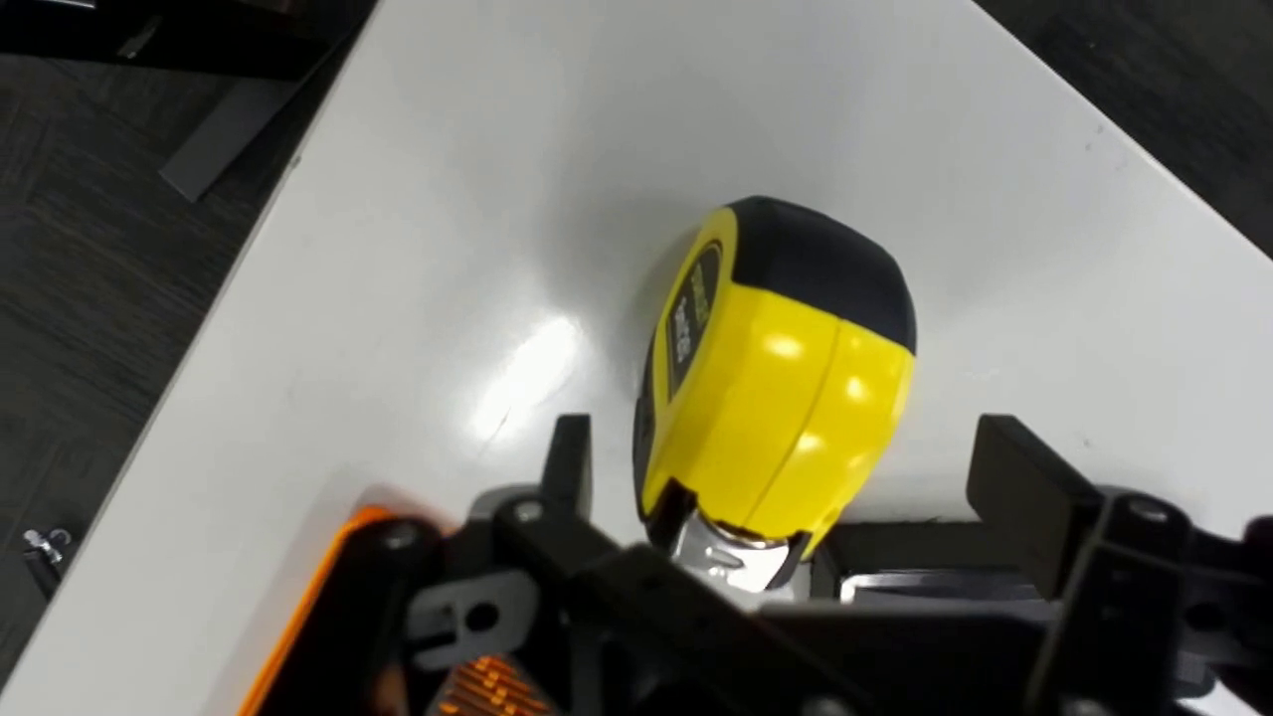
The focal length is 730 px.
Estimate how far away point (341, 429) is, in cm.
23.2
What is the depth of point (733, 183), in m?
0.21
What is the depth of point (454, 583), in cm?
11.0
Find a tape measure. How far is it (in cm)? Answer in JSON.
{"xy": [787, 388], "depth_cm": 14.4}
